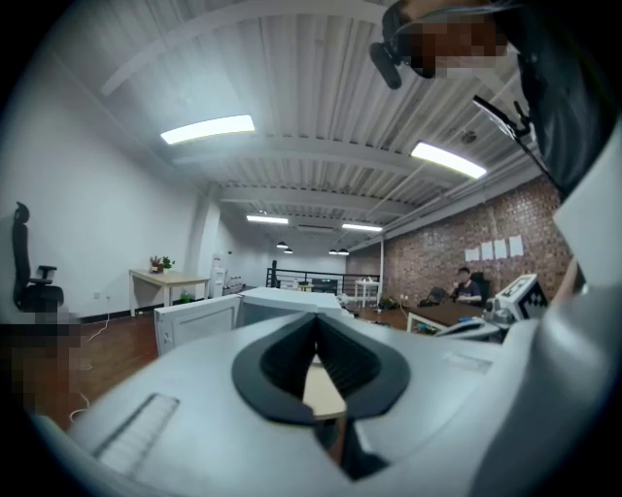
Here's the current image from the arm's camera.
**Is the microwave near (282, 303) set back farther from the camera than the spot at pixel (242, 282)?**
Nope

**depth from camera for the spot at pixel (331, 187)
Roughly is fine.**
3.2 metres.

**Who's farther from the camera here, the spot at pixel (430, 199) or the spot at pixel (305, 168)?**
The spot at pixel (430, 199) sits farther back.

**Compare the depth of the spot at pixel (436, 220) and the spot at pixel (431, 140). Which is farther?**
It would be the spot at pixel (436, 220).

**Please compute the straight-line distance between the microwave near (282, 303) and the spot at pixel (305, 168). Roughly is fine.**
Straight line: 2.6 metres.

**Find the real distance, not the image one, between the spot at pixel (331, 187) and the spot at pixel (436, 220). Roughly is fine.**
Approximately 2.6 metres.

**I want to know how far the spot at pixel (293, 263) is from the camera. Roughly is fine.**
Depth: 5.7 metres.

